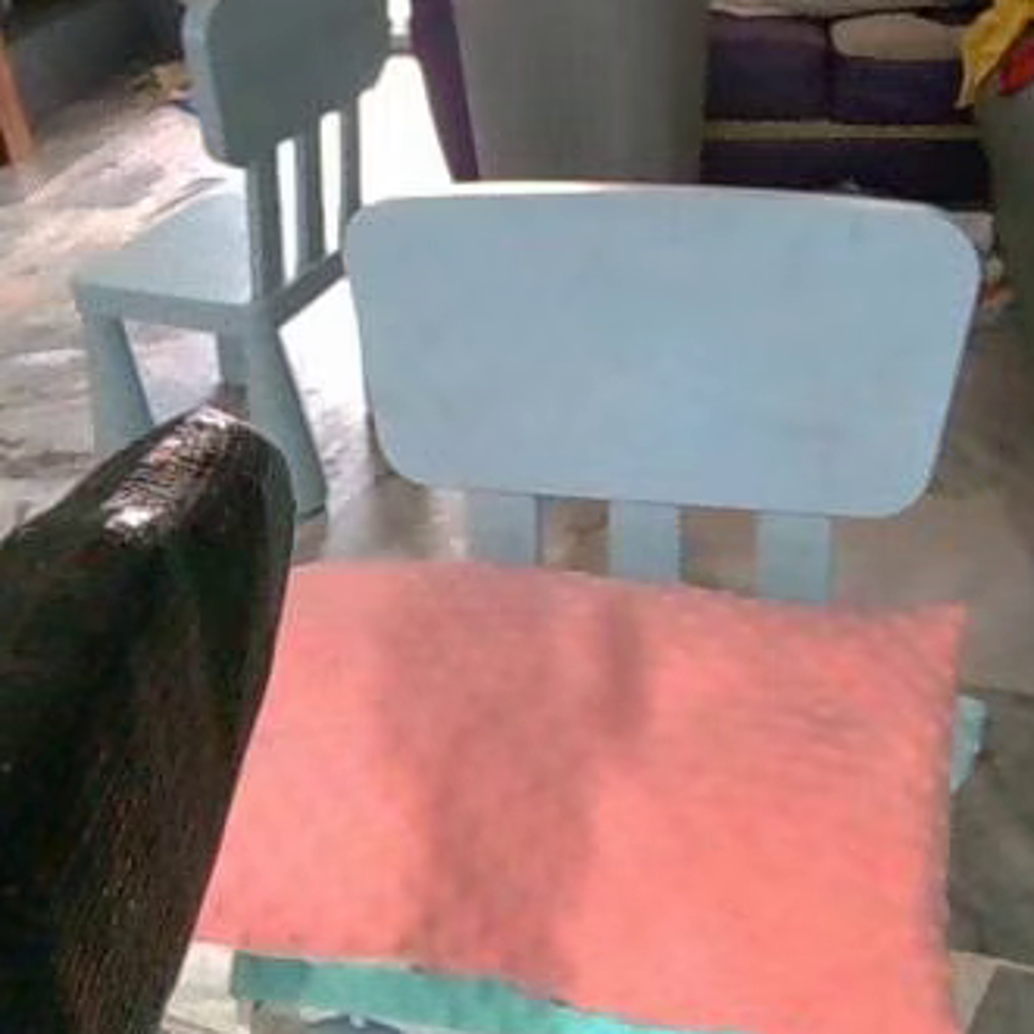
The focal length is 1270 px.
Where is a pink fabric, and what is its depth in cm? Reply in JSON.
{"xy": [638, 804], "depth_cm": 60.3}
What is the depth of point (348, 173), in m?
1.554
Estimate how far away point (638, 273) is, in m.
0.733
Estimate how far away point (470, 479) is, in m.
0.793
